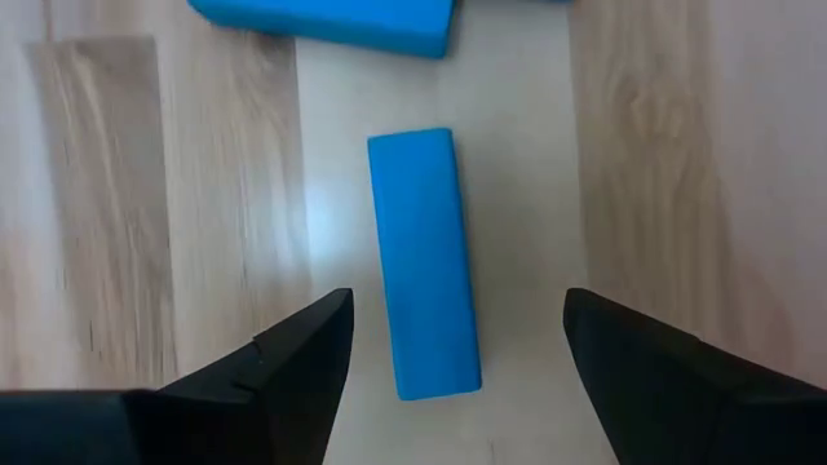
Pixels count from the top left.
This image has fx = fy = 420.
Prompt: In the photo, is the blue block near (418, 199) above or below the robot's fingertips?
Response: Above.

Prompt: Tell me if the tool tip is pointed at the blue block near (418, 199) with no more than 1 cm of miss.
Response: Nope.

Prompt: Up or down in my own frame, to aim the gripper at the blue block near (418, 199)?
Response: Up.

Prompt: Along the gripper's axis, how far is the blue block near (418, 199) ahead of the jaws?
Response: ~1.0 in.

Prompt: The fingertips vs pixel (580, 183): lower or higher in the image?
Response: Lower.

